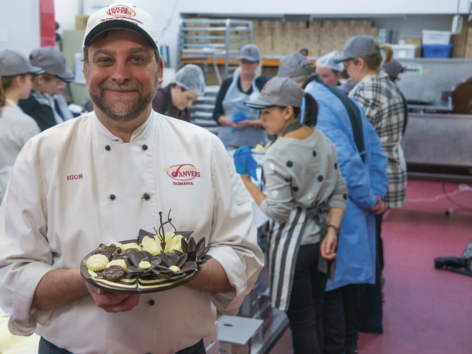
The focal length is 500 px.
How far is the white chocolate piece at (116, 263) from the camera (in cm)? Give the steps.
Opposite edges: (107, 263), (127, 265)
Physical size ≈ 4.1 cm
Size in the image = √((127 - 107)² + (265 - 263)²) = 20 px
Depth = focal length × physical size / size in the image = 500 × 4.1 / 20 = 102.5 cm
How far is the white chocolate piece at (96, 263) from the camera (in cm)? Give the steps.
Opposite edges: (86, 262), (108, 262)
Physical size ≈ 4.6 cm
Size in the image = 108 - 86 = 22 px
Depth = focal length × physical size / size in the image = 500 × 4.6 / 22 = 104.5 cm
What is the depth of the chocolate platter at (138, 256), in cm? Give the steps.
Opposite edges: (93, 285), (192, 231)
Physical size ≈ 23.6 cm
Size in the image = √((192 - 93)² + (285 - 231)²) = 113 px
Depth = focal length × physical size / size in the image = 500 × 23.6 / 113 = 104.4 cm
